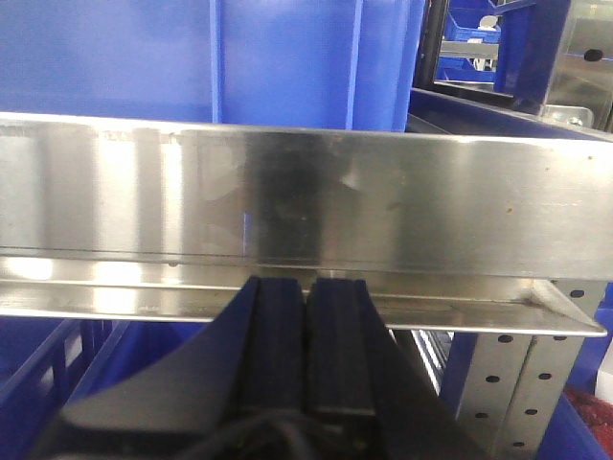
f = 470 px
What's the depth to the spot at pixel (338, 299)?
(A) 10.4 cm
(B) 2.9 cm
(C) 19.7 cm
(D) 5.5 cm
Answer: (A)
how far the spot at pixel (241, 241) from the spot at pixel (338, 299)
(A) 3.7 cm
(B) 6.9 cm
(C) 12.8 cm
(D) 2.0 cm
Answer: (C)
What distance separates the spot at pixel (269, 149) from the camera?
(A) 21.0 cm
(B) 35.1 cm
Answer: (A)
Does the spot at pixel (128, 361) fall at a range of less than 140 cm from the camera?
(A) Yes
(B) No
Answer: (A)
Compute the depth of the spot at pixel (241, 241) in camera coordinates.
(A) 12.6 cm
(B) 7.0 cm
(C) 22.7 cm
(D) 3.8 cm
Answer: (C)
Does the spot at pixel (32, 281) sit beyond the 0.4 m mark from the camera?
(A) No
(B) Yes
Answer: (A)
